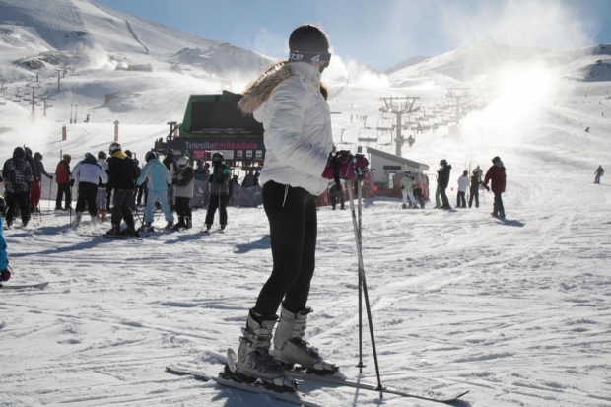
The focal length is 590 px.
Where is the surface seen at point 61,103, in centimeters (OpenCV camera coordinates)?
(-3325, -1357, 7981)

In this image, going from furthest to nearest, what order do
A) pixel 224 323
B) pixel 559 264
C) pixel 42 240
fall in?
pixel 42 240 > pixel 559 264 > pixel 224 323

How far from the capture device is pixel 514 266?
6.99 metres

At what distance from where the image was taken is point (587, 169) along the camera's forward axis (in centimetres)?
3797

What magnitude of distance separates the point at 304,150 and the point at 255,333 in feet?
3.03

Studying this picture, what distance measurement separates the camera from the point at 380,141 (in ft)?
180

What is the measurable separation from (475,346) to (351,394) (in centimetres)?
114

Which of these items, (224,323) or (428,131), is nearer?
(224,323)

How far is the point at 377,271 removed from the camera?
6824mm

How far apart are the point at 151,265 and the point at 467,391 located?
5.11 metres

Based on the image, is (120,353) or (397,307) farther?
(397,307)

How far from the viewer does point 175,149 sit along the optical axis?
23.1 meters

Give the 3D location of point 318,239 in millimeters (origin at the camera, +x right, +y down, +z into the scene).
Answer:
(233, 637, 10234)

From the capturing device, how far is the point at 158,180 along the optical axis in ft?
35.3

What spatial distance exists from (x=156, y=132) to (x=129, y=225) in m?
40.5

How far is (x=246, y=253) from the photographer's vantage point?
8422 mm

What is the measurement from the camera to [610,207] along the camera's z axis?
54.4 ft

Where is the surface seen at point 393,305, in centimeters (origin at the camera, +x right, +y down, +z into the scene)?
(72, 84, 480)

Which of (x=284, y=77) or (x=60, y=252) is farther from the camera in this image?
(x=60, y=252)

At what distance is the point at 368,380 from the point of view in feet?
9.51

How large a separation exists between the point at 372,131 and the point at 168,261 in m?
51.0

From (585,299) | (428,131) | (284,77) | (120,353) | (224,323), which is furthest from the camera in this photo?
(428,131)

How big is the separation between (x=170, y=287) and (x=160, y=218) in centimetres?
853
